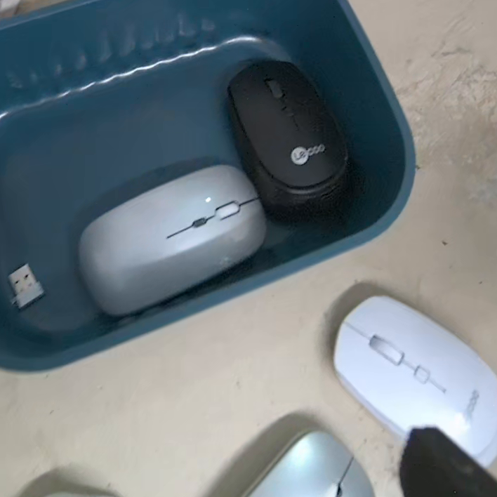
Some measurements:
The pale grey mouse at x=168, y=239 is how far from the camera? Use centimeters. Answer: 25.3cm
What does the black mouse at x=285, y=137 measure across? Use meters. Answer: 0.060m
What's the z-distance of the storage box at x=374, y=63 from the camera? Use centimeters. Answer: 25.3cm
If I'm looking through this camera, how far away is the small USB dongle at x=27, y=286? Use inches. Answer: 10.3in
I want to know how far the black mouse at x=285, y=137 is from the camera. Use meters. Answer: 0.274m
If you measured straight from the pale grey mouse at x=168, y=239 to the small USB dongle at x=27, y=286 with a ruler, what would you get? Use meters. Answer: 0.083m
